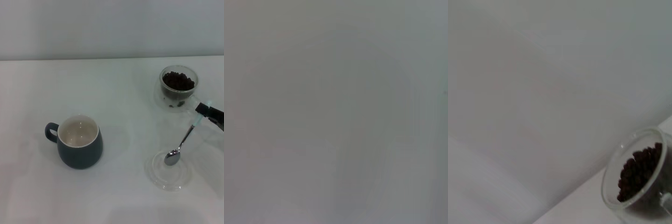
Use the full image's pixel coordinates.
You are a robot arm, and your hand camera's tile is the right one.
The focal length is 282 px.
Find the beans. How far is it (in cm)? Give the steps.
Location: (639, 170)
Endpoints: (617, 199), (657, 142)
Apparent size = sqrt((657 - 617)^2 + (199 - 142)^2) = 70 px
Real size: about 6.5 cm
Distance = focal length * real size / apparent size = 282 * 6.5 / 70 = 26.2 cm
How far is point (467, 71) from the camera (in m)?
0.443
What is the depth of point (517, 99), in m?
0.457
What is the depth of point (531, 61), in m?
0.412
